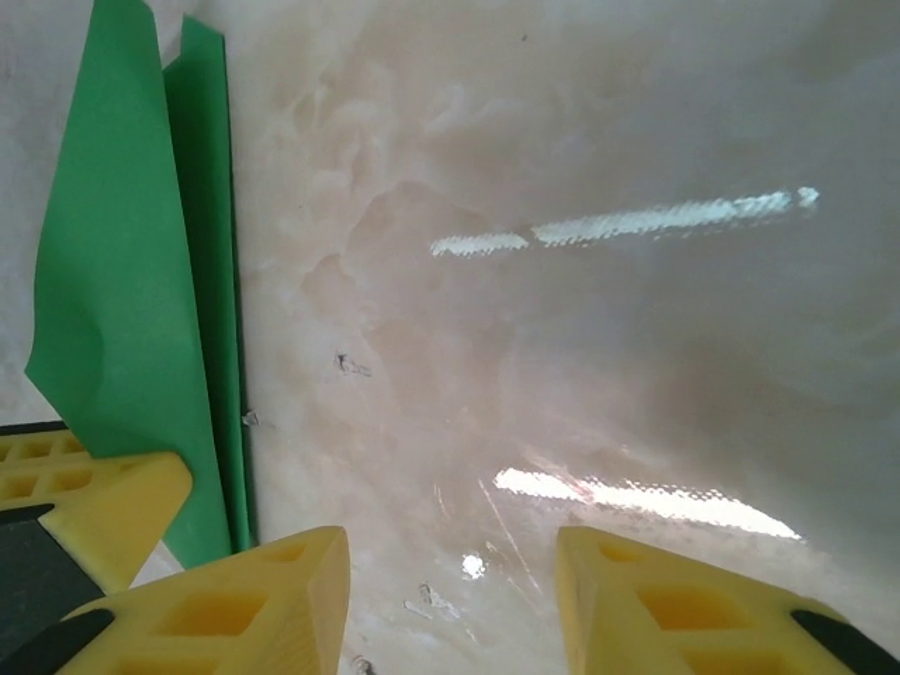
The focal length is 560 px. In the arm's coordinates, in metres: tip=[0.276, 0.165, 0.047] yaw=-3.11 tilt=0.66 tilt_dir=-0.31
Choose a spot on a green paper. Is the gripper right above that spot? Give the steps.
Green paper: at (117, 359)
Going straight down, the gripper lands at: (550, 470)
Gap right in the image ≈ -0.131 m
Gap up in the image ≈ 0.012 m
Image right, in the arm's axes = (cos(yaw), sin(yaw)) = (cos(-3.11), sin(-3.11)) = (-1.000, -0.032)
Image up, in the arm's axes = (-sin(yaw), cos(yaw)) = (0.032, -1.000)
Move = gap right * image right + gap up * image up = -0.131 * (-1.000, -0.032) + 0.012 * (0.032, -1.000) = (0.131, -0.008) m
New position = tip + move = (0.276, 0.165) + (0.131, -0.008) = (0.407, 0.157) m
Distance to move = sqrt(0.131^2 + (-0.008)^2) = 0.131 m
Lined up (within 0.02 m)? 0.131 >= 0.02, so no
